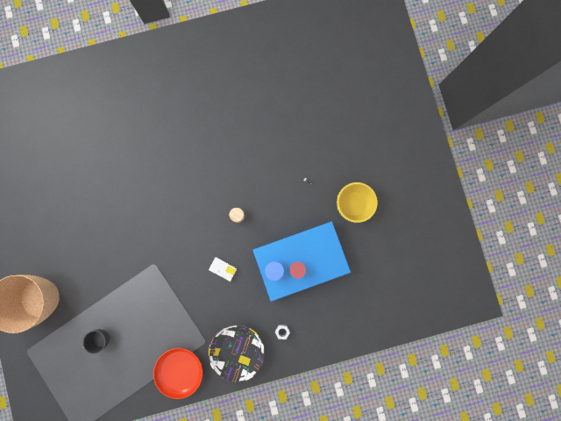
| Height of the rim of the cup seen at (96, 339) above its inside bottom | 3.6 cm |
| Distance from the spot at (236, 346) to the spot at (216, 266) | 20.7 cm |
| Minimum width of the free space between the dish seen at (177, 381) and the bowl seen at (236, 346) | 2.6 cm |
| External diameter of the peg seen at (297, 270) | 3.8 cm |
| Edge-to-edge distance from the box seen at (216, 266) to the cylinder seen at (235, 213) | 10.2 cm |
